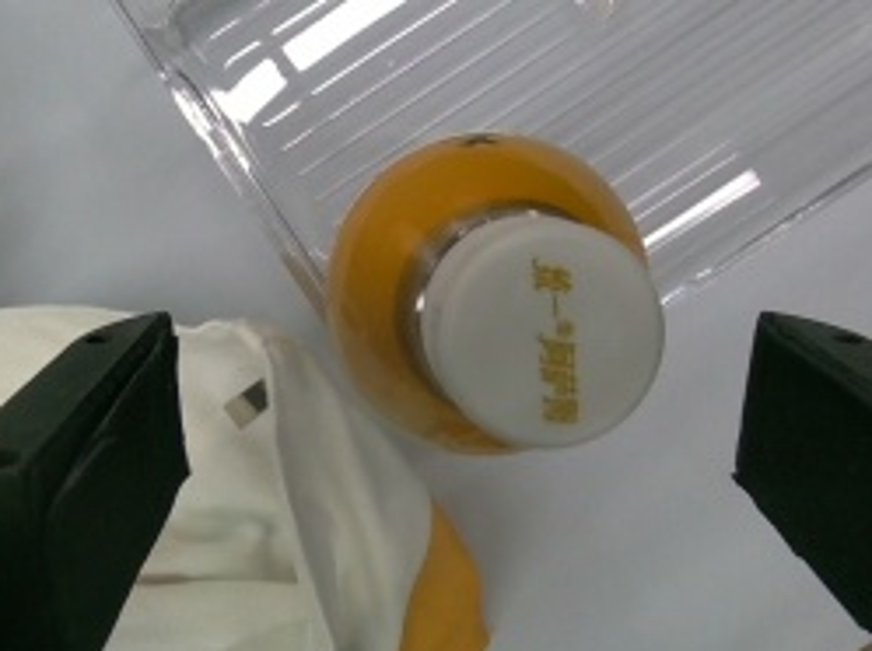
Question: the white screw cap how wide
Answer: 31 millimetres

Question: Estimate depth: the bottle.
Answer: 96 millimetres

